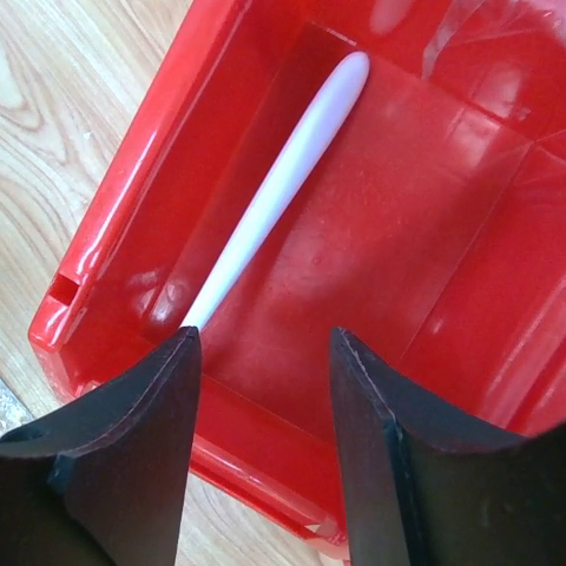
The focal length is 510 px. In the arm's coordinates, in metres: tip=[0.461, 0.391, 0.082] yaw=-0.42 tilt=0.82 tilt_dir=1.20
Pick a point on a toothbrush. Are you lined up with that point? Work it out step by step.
Toothbrush: pixel (330, 106)
Going straight down, the gripper lands at: (260, 316)
Offset right in the image ≈ 0.027 m
Offset up in the image ≈ 0.077 m
Image right, in the arm's axes = (cos(yaw), sin(yaw)) = (cos(-0.42), sin(-0.42)) = (0.913, -0.408)
Image up, in the arm's axes = (-sin(yaw), cos(yaw)) = (0.408, 0.913)
Move = offset right · image right + offset up · image up = 0.027 · (0.913, -0.408) + 0.077 · (0.408, 0.913) = (0.056, 0.059) m
New position = tip + move = (0.461, 0.391) + (0.056, 0.059) = (0.517, 0.450) m
Distance to move = √(0.056² + 0.059²) = 0.081 m
Lined up (within 0.02 m)? 0.081 ≥ 0.02, so no
